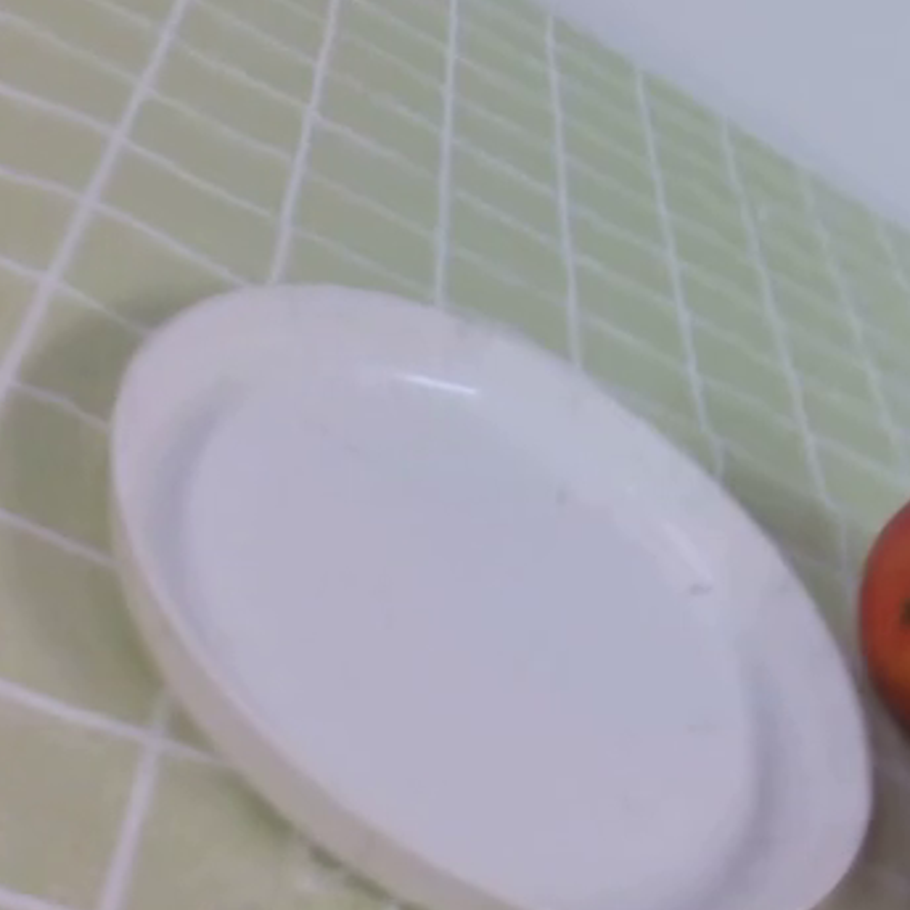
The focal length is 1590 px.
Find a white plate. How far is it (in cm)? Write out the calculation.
Position in the image: (474, 609)
Edge pixels: (134, 356), (818, 903)
Apparent span = √((818 - 134)² + (903 - 356)²) = 876 px
Real span ≈ 17.7 cm
Depth = focal length · real span / apparent span = 1590 · 17.7 / 876 = 32.1 cm
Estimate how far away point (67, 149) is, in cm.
41.0
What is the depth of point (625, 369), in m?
0.501
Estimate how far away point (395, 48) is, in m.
0.593
